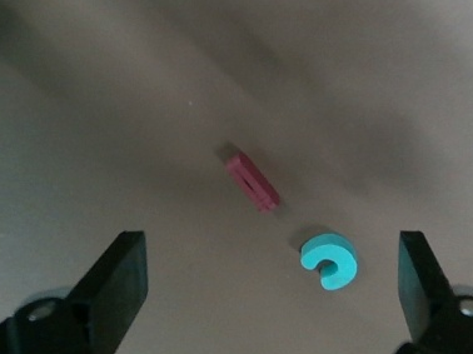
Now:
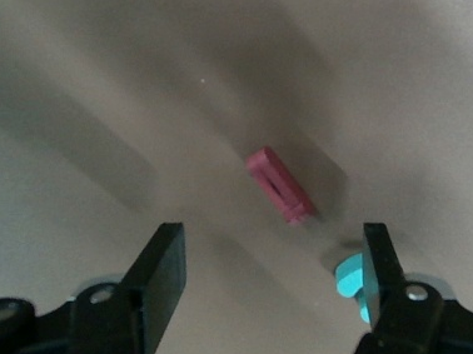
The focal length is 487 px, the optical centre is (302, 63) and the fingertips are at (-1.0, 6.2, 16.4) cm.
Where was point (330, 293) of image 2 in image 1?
[296, 267]
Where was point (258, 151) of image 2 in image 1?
[234, 156]
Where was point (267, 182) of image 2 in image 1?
[242, 179]
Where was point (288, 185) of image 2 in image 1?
[259, 183]
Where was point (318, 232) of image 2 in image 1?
[286, 217]
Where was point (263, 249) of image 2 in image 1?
[237, 234]
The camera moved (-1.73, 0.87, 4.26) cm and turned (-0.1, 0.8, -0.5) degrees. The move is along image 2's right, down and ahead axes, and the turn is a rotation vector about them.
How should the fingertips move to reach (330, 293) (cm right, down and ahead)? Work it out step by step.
In image 1: (296, 267)
Lens distortion: small
With the camera's turn undone = (296, 267) rotated by (0.1, -0.8, 0.5) degrees = (287, 266)
Shift in x = 287 - 330 = -43 px
Pixels from centre = 287 - 302 = -15 px
Depth = (focal length * move right - pixels from centre * move ahead) / shift = (487 * (-1.73) - (-15) * 4.26) / (-43) = (-842.51 - (-63.9)) / (-43) = -778.61 / (-43) = 18.1 cm
Right of the camera = (x - centre x) * depth / focal length = (330 - 302) * 18.1 / 487 = 1.0 cm
Down from the camera = (y - centre y) * depth / focal length = (293 - 63) * 18.1 / 487 = 8.5 cm
From the fingertips = (right, down, depth) - fingertips = (1.0, 8.5, 18.1) - (-1.0, 6.2, 16.4) = (2.0, 2.3, 1.7) cm
Would closing now pinch that exact spot? no
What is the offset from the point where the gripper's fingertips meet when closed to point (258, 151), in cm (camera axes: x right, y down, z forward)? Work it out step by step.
In image 1: (234, 156)
Lens distortion: small
With the camera's turn undone = (234, 156) rotated by (0.1, -0.8, 0.5) degrees = (226, 155)
Shift in x = 226 - 258 = -32 px
Pixels from centre = 226 - 302 = -76 px
Depth = (focal length * move right - pixels from centre * move ahead) / shift = (487 * (-1.73) - (-76) * 4.26) / (-32) = (-842.51 - (-323.76)) / (-32) = -518.75 / (-32) = 16.2 cm
Right of the camera = (x - centre x) * depth / focal length = (258 - 302) * 16.2 / 487 = -1.5 cm
Down from the camera = (y - centre y) * depth / focal length = (151 - 63) * 16.2 / 487 = 2.9 cm
From the fingertips = (right, down, depth) - fingertips = (-1.5, 2.9, 16.2) - (-1.0, 6.2, 16.4) = (-0.5, -3.3, -0.2) cm
Would closing now pinch that exact spot? no
